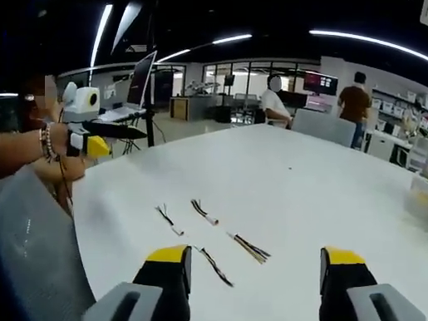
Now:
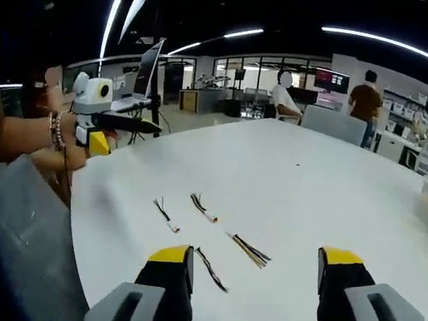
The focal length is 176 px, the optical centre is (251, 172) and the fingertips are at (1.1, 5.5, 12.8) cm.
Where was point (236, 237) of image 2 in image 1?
[237, 237]
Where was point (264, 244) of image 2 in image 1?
[263, 243]
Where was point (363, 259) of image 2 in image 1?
[364, 258]
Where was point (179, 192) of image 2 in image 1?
[179, 198]
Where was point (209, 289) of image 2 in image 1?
[213, 286]
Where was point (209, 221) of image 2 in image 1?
[211, 224]
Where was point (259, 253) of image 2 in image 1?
[260, 250]
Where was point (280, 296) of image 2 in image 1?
[281, 288]
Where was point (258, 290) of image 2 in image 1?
[260, 284]
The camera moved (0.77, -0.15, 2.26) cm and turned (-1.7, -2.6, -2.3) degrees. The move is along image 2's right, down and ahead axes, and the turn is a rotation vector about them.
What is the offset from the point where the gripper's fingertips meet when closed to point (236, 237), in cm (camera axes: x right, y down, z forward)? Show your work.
Match in image 1: (237, 237)
Lens distortion: small
With the camera's turn undone = (237, 237) rotated by (1.7, 2.6, 2.3) degrees = (243, 231)
Disparity in x = 243 - 236 = 7 px, too small to triangulate
Depth by eye: about 25.8 cm
Right of the camera: about -2.4 cm
Down from the camera: about 10.2 cm
Offset = (right, down, depth) - fingertips = (-2.4, 10.2, 25.8) - (1.1, 5.5, 12.8) = (-3.5, 4.7, 13.0) cm
Between the fingers? no
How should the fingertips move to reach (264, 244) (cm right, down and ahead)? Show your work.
Match in image 1: (263, 243)
Lens distortion: small
With the camera's turn undone = (263, 243) rotated by (1.7, 2.6, 2.3) degrees = (268, 238)
Disparity in y = 238 - 244 = -6 px, too small to triangulate
Depth by eye: about 25.3 cm
Right of the camera: about 2.0 cm
Down from the camera: about 11.2 cm
Offset = (right, down, depth) - fingertips = (2.0, 11.2, 25.3) - (1.1, 5.5, 12.8) = (0.9, 5.7, 12.5) cm
Between the fingers? no
